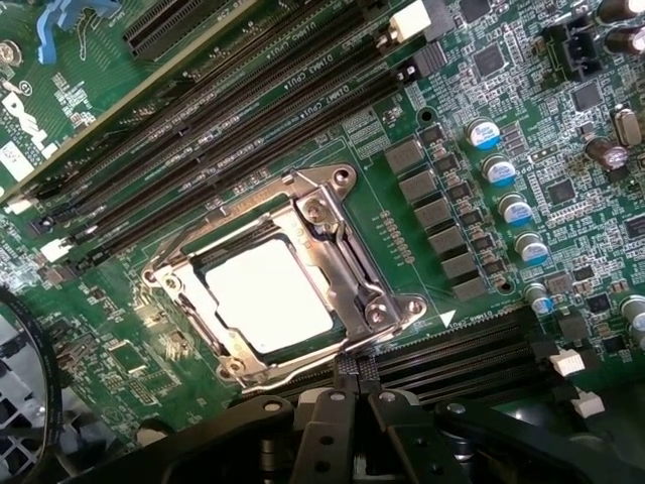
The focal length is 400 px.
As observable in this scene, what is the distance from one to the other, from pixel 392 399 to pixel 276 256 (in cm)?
6.4

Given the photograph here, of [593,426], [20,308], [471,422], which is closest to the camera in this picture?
[471,422]

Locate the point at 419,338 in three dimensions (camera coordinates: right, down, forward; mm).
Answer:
(39, 36, 157)

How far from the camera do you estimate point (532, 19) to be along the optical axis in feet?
0.35

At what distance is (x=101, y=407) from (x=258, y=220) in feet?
0.52

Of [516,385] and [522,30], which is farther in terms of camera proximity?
[516,385]

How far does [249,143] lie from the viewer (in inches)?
5.29

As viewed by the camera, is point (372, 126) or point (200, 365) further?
point (200, 365)

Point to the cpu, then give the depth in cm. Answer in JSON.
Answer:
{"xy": [268, 296], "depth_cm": 15.3}

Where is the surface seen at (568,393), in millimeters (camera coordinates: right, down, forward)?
(83, 50, 132)

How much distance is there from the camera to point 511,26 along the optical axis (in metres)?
0.11

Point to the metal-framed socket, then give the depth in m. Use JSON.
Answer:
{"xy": [302, 278], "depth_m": 0.146}

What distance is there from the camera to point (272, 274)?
0.15m

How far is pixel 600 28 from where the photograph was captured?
0.10m

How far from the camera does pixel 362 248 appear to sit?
0.464 feet

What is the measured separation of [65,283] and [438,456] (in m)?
0.18

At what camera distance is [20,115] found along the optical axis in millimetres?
149

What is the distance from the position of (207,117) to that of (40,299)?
5.23 inches

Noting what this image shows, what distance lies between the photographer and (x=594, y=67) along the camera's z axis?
10.0 cm
